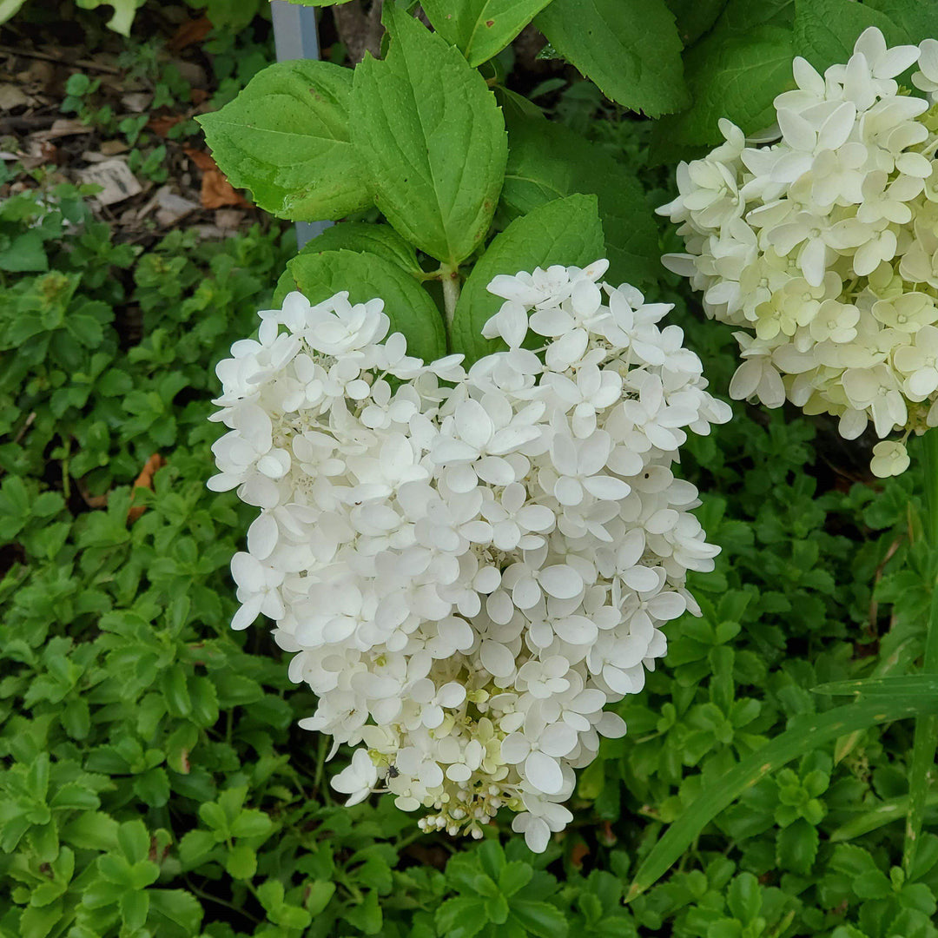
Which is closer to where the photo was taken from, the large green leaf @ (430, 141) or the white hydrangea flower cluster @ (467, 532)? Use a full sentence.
Between the large green leaf @ (430, 141) and the white hydrangea flower cluster @ (467, 532), the one that comes first in depth is the white hydrangea flower cluster.
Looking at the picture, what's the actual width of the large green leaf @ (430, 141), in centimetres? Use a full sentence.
The breadth of the large green leaf @ (430, 141) is about 5.1 cm.
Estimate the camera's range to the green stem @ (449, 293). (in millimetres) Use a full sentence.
The green stem @ (449, 293) appears at a camera distance of 506 mm.
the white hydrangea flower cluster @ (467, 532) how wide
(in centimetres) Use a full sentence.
The breadth of the white hydrangea flower cluster @ (467, 532) is about 15.9 cm.
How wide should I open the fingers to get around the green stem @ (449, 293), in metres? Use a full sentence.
The green stem @ (449, 293) is roughly 0.006 m across.
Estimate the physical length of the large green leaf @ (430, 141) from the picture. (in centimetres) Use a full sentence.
The actual length of the large green leaf @ (430, 141) is close to 9.1 cm.
